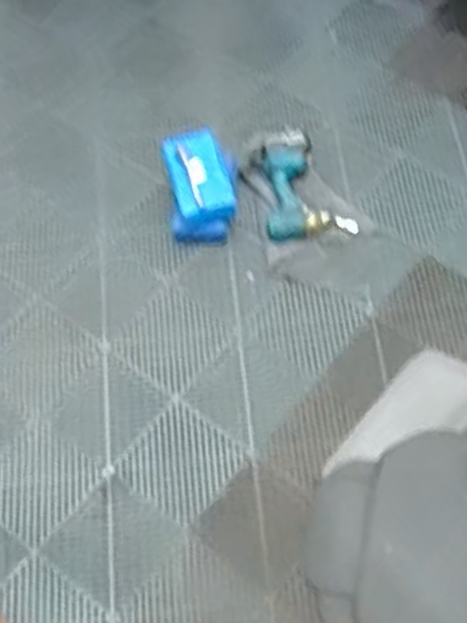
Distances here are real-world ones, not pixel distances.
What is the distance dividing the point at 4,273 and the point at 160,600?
0.81 m

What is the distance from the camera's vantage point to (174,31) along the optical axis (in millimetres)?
2123

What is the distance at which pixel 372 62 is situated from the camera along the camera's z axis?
6.682 feet

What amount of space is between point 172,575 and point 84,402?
0.40 metres

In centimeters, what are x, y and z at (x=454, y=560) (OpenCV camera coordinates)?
(38.3, 43.1, 133.8)

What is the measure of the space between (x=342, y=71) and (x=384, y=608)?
4.256ft

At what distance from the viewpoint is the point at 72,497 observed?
5.005ft

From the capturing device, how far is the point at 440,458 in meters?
1.45

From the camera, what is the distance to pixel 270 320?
1.70m

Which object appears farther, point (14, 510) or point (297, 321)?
point (297, 321)

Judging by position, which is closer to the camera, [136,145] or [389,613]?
[389,613]

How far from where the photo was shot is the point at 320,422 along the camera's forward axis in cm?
156.6

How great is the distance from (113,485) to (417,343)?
0.68m

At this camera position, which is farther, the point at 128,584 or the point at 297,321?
the point at 297,321

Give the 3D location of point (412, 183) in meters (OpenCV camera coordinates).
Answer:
(0.411, -0.291, 1.868)

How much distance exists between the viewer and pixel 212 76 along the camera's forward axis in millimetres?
2012

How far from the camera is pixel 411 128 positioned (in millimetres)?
1941

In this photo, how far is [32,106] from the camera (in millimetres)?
2057

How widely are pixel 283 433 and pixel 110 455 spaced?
0.34 meters

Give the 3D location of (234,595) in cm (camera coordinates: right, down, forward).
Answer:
(0.0, 51.4, 141.1)

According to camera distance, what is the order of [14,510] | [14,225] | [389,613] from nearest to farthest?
[389,613] < [14,510] < [14,225]

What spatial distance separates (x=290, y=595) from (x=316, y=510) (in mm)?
166

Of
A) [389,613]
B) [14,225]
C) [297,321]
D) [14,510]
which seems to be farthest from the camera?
[14,225]
